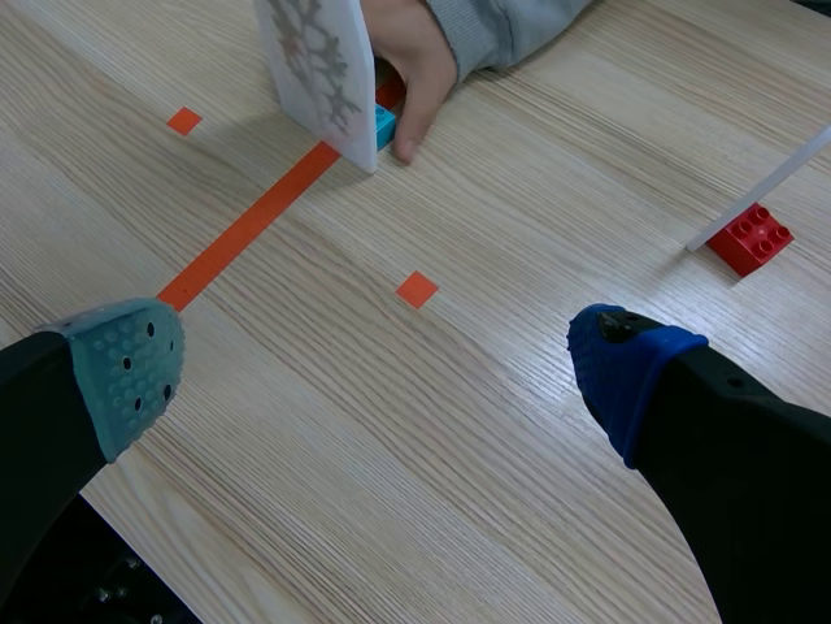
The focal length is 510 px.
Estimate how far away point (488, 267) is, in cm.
32.9
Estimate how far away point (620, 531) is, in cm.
27.1
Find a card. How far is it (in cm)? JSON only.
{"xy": [314, 72], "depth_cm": 30.6}
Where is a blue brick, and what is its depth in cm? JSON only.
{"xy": [386, 126], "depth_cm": 35.0}
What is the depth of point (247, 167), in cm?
35.6
